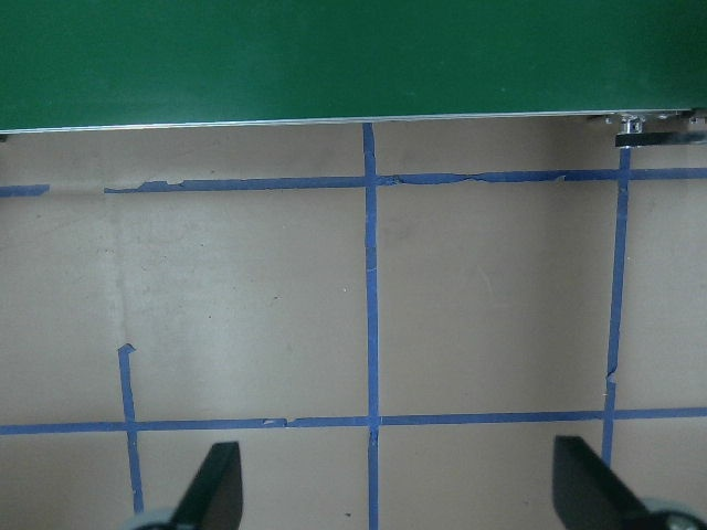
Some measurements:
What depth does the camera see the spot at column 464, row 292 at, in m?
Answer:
Roughly 0.498 metres.
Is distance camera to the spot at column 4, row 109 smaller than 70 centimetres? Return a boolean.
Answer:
true
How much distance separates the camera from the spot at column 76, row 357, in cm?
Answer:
Looks like 50.8 centimetres.
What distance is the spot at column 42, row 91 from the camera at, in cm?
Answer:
I'd say 39.9 centimetres.
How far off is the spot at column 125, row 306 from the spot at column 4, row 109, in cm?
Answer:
Looks like 19.7 centimetres.
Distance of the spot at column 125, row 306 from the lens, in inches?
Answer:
I'd say 19.7 inches.
